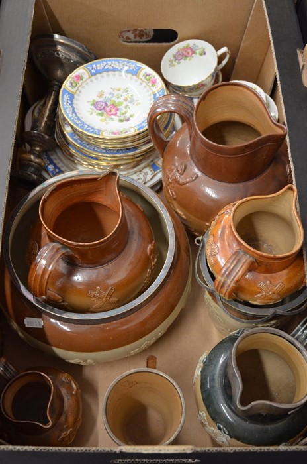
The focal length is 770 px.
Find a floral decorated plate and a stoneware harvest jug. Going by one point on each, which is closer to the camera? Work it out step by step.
Floral decorated plate: pixel (67, 164), depth ≈ 107.6 cm
Stoneware harvest jug: pixel (219, 152), depth ≈ 90.1 cm
Comparison: 90.1 < 107.6
Answer: stoneware harvest jug
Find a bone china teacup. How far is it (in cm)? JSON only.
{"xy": [192, 65], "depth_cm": 112.8}
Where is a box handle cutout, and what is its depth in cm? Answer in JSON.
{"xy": [147, 36], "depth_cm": 114.5}
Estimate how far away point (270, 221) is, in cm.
92.6
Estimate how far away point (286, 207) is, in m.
0.887
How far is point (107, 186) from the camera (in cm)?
90.4
